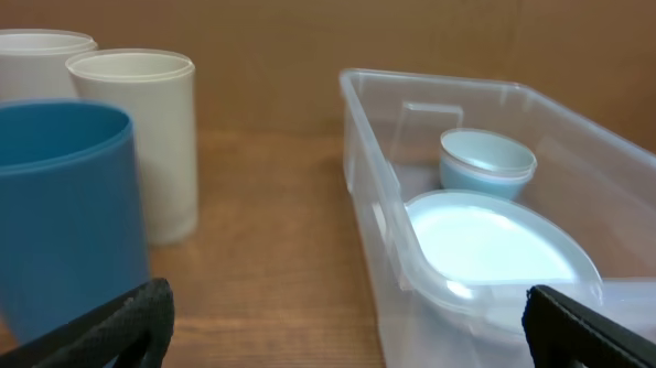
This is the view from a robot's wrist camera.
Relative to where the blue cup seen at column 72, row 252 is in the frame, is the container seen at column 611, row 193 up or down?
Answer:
up
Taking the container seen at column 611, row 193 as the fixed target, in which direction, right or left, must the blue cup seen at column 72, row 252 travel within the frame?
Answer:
right
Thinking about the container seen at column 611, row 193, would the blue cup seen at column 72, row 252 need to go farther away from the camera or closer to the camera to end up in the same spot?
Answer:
farther
